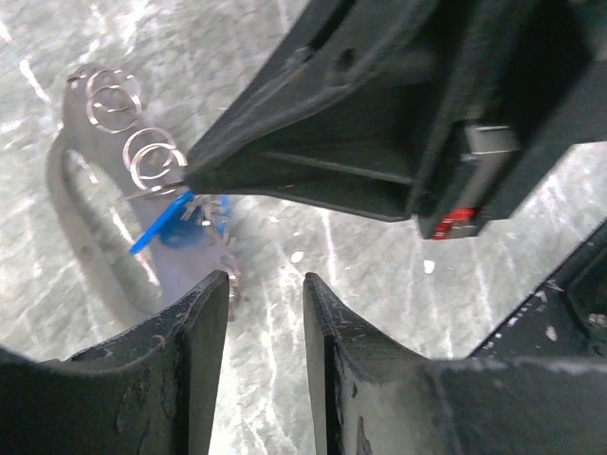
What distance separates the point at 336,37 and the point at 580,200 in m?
0.39

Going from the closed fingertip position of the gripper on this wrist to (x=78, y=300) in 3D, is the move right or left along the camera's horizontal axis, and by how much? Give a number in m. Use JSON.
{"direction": "left", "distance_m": 0.109}

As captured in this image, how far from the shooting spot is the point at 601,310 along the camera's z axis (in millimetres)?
364

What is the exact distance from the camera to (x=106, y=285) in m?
0.22

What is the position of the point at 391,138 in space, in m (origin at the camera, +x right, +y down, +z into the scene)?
(0.026, -0.027, 0.124)

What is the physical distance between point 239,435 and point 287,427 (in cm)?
3.1

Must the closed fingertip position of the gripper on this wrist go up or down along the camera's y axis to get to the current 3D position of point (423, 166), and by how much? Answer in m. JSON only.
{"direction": "up", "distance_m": 0.035}

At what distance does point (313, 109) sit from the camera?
101 millimetres

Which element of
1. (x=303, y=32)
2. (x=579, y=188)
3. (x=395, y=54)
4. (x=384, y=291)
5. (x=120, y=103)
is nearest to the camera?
(x=395, y=54)

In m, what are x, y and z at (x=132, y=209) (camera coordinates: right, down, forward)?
(-0.101, -0.011, 0.235)

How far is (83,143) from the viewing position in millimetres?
231

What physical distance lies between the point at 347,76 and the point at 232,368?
0.649 ft

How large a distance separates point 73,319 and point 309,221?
0.506 feet

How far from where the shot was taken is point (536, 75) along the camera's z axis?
0.09 meters

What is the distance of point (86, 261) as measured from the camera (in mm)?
221

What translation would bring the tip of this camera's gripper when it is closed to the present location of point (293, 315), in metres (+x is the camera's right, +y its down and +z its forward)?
(0.007, 0.038, 0.115)

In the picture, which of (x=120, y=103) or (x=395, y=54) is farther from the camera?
(x=120, y=103)

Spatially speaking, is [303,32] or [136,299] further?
[136,299]

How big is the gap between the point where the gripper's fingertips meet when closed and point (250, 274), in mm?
111

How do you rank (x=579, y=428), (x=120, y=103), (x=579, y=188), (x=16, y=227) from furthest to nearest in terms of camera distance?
(x=579, y=188), (x=120, y=103), (x=16, y=227), (x=579, y=428)

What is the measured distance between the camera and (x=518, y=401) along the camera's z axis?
33 millimetres

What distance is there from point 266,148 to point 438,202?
53 millimetres

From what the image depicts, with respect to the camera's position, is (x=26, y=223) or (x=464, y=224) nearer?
(x=464, y=224)

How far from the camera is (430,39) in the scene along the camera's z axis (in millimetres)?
87

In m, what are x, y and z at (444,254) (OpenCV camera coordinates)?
(0.107, 0.021, 0.320)

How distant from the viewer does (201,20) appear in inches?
10.81

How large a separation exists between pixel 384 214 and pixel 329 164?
0.03 metres
